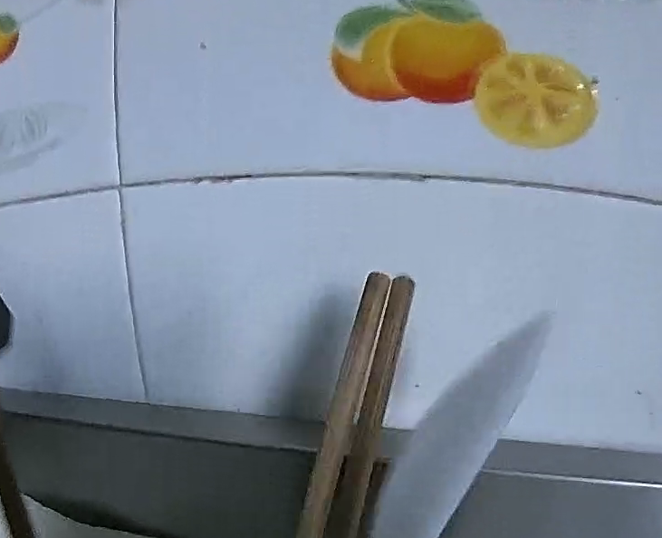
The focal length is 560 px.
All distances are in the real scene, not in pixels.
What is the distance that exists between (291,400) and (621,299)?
0.150 meters

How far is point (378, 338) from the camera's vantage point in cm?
17.2

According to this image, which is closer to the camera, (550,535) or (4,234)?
(550,535)

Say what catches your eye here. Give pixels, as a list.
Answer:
- white plastic spoon (444, 478)

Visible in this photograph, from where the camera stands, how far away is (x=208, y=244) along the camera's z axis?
0.238 m

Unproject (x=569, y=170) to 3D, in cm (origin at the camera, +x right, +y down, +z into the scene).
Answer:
(8.8, -4.1, 19.6)

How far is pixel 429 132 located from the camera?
0.676 feet

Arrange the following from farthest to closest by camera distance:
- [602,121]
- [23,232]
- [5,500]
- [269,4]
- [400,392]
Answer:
[23,232]
[400,392]
[269,4]
[602,121]
[5,500]

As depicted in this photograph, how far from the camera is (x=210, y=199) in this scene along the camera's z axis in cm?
23.3

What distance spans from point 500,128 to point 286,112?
8.2 centimetres

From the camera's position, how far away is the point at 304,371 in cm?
24.1

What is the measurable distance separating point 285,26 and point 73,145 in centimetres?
11.3

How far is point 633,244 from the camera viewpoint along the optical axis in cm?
19.5

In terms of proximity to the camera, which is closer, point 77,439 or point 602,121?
point 602,121

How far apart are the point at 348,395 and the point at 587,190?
121 millimetres

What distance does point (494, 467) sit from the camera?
20.5 centimetres

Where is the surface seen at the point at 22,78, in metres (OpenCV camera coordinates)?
(-0.154, -0.107, 0.241)

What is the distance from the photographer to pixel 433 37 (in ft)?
0.647
